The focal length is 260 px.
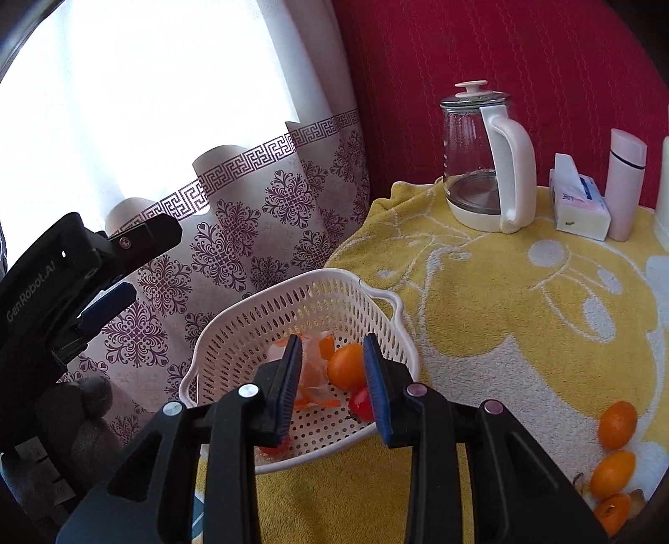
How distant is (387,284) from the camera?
296mm

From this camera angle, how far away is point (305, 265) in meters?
0.665

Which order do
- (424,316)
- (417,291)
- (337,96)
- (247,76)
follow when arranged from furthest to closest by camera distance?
1. (337,96)
2. (247,76)
3. (417,291)
4. (424,316)

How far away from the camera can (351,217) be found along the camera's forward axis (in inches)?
30.40

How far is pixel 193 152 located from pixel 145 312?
0.327 meters

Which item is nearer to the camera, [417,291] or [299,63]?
[417,291]

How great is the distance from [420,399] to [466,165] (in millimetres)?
331

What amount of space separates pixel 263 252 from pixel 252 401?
571 millimetres

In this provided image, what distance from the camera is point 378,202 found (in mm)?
446

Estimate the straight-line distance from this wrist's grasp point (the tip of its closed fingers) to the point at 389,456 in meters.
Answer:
0.113

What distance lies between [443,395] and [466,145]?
29.9 cm

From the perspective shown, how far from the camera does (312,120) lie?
596 mm

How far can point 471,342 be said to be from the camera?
0.686ft

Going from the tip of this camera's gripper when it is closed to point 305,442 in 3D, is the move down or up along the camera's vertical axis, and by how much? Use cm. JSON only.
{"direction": "down", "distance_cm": 10.3}

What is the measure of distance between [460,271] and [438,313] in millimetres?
69

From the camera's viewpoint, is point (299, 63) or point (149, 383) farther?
point (299, 63)

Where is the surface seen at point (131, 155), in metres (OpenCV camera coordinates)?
(-0.370, -0.220, 0.326)

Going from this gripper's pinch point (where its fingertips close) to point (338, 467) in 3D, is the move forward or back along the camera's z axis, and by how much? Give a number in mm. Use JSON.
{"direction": "forward", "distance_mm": 29}

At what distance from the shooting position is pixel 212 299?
487mm

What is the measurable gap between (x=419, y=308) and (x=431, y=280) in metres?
0.039

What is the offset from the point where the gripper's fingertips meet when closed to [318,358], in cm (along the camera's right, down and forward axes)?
(-1.3, 3.3, 7.7)

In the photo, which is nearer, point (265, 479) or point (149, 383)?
point (265, 479)

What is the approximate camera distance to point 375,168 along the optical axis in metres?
0.859

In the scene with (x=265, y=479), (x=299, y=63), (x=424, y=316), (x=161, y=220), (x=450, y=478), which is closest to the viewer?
(x=450, y=478)

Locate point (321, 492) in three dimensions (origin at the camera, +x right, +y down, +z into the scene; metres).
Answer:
(-0.009, 0.163, 0.142)

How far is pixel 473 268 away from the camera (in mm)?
269

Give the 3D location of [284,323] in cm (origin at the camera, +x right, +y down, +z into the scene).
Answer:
(-4.9, 4.9, 25.7)
